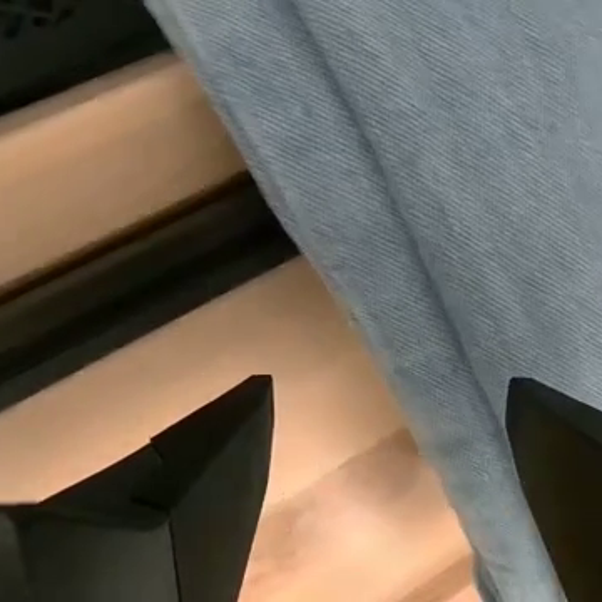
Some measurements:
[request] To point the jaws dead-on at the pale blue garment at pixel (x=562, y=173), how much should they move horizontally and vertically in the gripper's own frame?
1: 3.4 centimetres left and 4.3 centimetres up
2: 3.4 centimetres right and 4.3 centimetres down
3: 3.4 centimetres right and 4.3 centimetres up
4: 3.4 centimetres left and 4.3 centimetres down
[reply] 3: 3.4 centimetres right and 4.3 centimetres up
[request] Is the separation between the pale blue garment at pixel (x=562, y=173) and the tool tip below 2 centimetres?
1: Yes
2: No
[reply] 2: No
